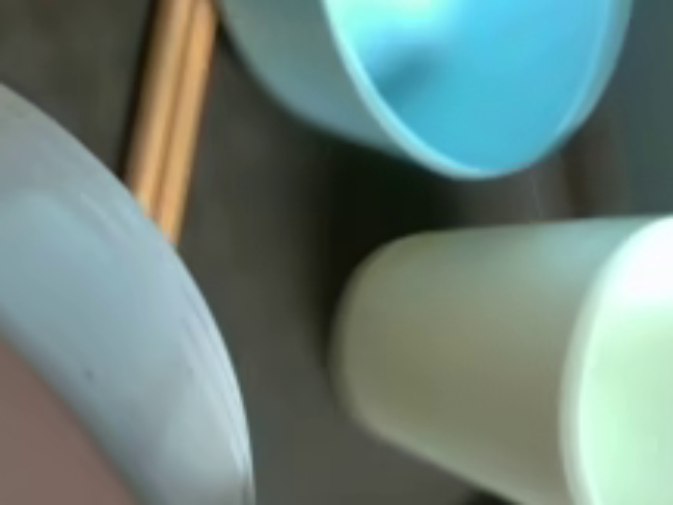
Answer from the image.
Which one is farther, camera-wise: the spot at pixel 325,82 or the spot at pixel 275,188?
the spot at pixel 275,188
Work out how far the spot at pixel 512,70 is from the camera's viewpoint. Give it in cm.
about 27.7 cm
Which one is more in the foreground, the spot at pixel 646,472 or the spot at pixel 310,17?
the spot at pixel 310,17
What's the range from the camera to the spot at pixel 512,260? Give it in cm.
about 24.1 cm
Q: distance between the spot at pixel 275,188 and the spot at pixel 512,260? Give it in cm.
about 6.3 cm
